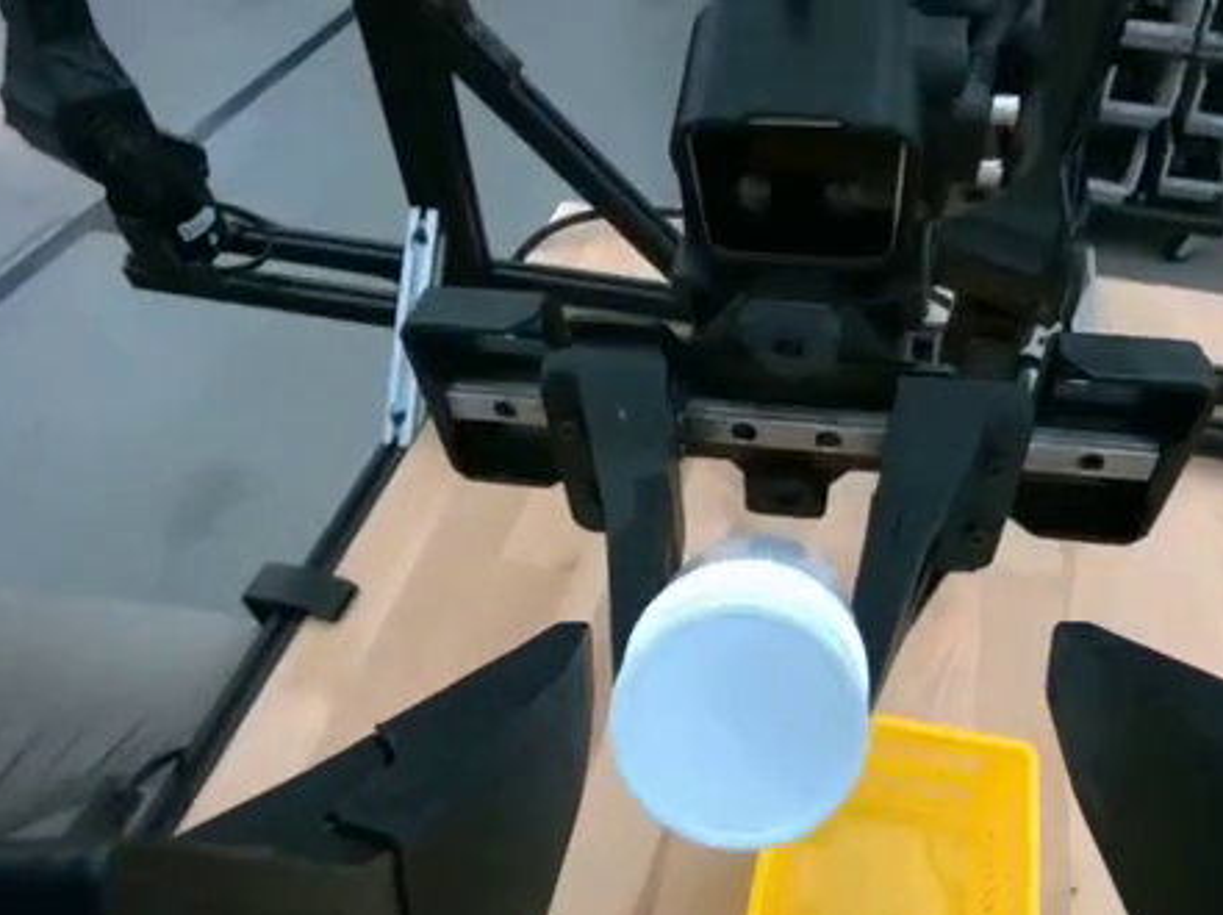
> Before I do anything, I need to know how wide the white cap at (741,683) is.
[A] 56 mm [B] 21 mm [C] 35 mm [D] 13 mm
C
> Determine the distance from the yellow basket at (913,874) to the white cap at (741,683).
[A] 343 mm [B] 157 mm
A
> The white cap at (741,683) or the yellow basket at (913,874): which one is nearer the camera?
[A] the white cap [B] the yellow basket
A
